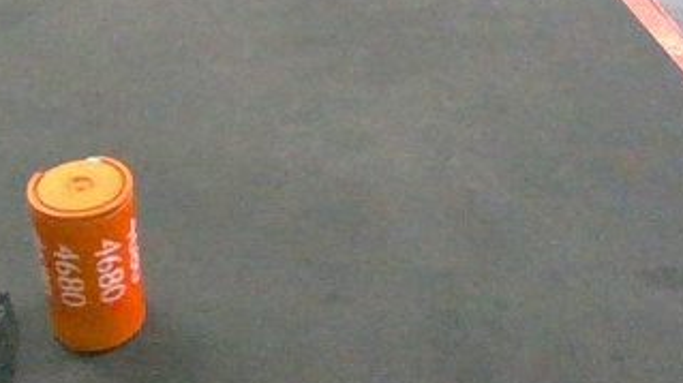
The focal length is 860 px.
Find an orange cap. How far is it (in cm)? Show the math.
Pixel: (88, 255)
Opposite edges: (76, 160), (100, 352)
Apparent size = √((100 − 76)² + (352 − 160)²) = 193 px
Real size ≈ 8.9 cm
Distance from the camera = focal length × real size / apparent size = 860 × 8.9 / 193 = 39.7 cm
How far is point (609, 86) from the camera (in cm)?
65.2
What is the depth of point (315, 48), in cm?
70.0
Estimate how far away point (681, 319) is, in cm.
42.6
